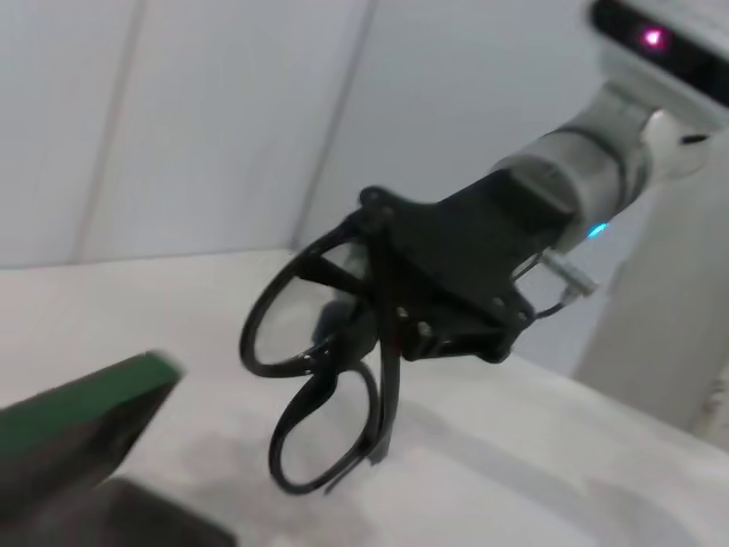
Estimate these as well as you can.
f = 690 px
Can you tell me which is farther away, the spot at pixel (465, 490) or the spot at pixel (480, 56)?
The spot at pixel (480, 56)

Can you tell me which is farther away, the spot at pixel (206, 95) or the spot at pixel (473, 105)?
The spot at pixel (473, 105)

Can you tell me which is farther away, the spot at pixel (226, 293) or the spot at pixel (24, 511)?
The spot at pixel (226, 293)

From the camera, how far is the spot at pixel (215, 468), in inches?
14.7 inches

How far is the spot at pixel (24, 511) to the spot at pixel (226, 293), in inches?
16.2 inches

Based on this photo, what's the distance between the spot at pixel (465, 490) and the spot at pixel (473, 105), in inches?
20.3 inches

